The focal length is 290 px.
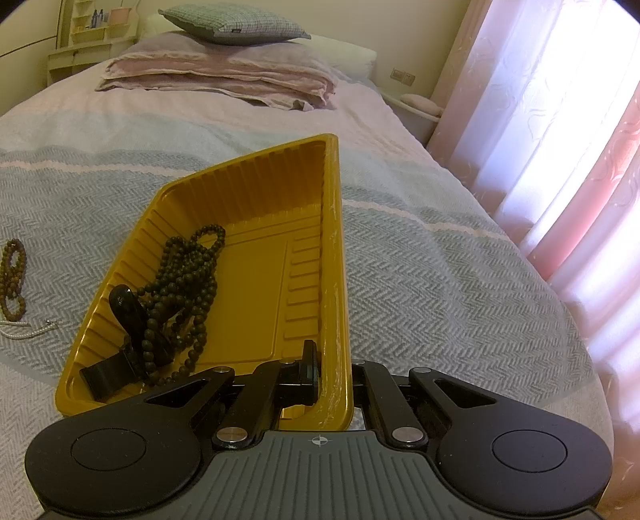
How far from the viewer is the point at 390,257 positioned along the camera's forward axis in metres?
0.36

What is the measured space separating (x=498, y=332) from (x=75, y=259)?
51.1cm

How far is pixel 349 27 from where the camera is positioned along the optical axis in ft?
4.63

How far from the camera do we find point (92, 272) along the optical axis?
0.792 ft

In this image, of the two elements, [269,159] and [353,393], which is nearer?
[353,393]

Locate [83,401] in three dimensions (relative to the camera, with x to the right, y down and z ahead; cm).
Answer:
(-15.8, 8.2, 14.1)

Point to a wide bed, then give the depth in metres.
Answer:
[420, 256], 0.389 metres

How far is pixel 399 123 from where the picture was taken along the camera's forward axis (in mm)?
956

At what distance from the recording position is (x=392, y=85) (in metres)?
1.74

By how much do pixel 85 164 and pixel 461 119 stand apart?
1.74m

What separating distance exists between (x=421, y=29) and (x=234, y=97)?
1610 millimetres

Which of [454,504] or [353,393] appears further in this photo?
[353,393]

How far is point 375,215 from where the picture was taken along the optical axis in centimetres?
42.8

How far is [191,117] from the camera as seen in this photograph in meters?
0.57

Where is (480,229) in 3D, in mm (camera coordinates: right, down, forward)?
(308, -93, 517)

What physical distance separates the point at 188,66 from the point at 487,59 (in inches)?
59.77

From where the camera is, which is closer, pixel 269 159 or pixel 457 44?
pixel 269 159

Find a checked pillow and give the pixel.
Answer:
(232, 20)

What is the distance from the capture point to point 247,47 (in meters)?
0.69
